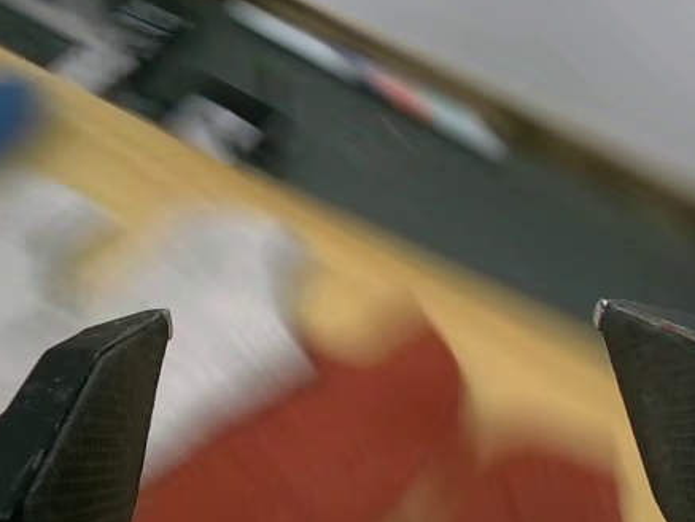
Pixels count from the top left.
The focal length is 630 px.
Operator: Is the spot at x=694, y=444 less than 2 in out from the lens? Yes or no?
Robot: No.
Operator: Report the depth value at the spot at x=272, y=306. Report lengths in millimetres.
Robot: 258 mm.
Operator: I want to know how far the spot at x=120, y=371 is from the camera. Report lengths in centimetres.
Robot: 8.1 cm.
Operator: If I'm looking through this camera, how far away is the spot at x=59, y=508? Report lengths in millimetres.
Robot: 63 mm.
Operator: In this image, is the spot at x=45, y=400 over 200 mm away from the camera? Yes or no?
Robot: No.
